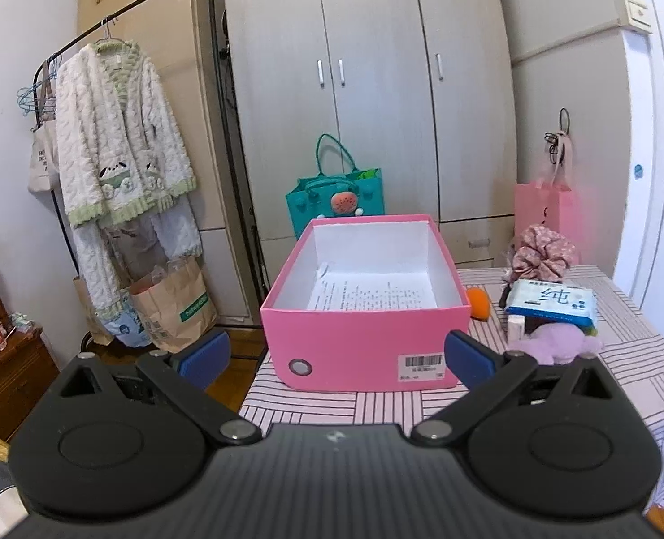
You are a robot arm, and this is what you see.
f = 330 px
How far away does the striped tablecloth at column 331, row 406 sit from the point where this was shot, in m?
0.340 m

I'd like to know which is nearer the camera: pixel column 370, row 9 or the pink box at column 366, row 350.
the pink box at column 366, row 350

which is nearer, pixel column 467, row 322 or pixel column 448, row 412
pixel column 448, row 412

what depth is pixel column 472, row 370 at
I need it in m.
0.108 m

how far is it the pink box at column 366, row 350 to the striped tablecloth at column 331, row 406
I need it in m.
0.079 m

Quick one: depth of pixel column 591, row 318, in m?
0.312 m

Give me the range from the camera to pixel column 84, row 207. I need it in m.
0.777 m

